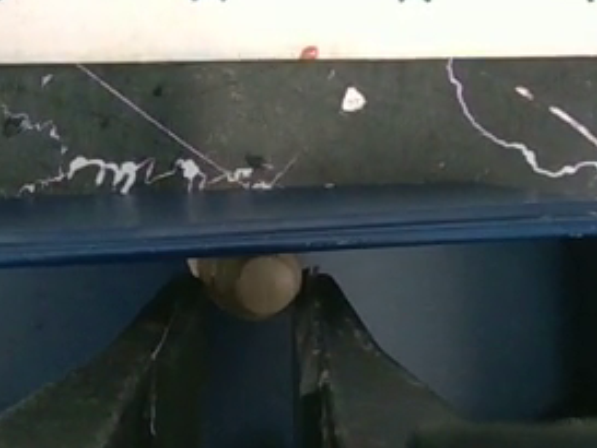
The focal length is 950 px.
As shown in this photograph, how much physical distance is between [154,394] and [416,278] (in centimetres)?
8.6

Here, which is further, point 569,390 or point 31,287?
point 569,390

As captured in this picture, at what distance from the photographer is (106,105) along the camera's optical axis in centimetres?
16.4

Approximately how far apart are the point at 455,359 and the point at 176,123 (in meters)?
0.068

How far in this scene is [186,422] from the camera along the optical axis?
0.127 m

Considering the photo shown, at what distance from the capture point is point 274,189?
0.167 m

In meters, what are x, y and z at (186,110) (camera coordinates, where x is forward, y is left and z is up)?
(0.166, 0.020, 0.020)

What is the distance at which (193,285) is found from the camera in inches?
5.56

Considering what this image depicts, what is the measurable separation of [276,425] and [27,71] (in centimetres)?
7.6

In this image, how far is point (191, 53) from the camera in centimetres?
16.4

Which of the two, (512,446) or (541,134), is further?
(541,134)

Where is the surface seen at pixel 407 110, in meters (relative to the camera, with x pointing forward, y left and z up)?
(0.175, -0.020, 0.021)

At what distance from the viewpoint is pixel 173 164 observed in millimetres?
167

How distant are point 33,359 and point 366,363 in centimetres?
8.0

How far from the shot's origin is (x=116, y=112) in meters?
0.164

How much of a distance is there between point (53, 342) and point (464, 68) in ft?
0.292

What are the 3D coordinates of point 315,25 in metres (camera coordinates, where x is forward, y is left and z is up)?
(0.168, -0.003, 0.036)

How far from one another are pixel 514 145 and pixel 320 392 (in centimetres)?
9.9

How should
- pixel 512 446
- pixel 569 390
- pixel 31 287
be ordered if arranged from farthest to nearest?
pixel 569 390 → pixel 31 287 → pixel 512 446

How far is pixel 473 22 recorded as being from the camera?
174 mm

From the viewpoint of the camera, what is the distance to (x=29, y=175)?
16.2 centimetres

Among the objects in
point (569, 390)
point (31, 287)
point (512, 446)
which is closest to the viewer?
point (512, 446)
